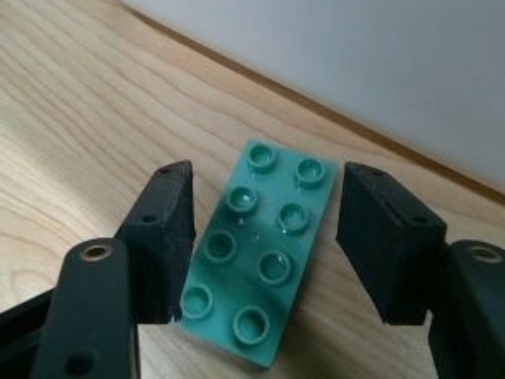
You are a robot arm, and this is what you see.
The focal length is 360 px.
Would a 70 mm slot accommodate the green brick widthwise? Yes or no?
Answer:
yes
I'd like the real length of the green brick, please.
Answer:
~62 mm
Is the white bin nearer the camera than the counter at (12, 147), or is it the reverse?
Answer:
the white bin
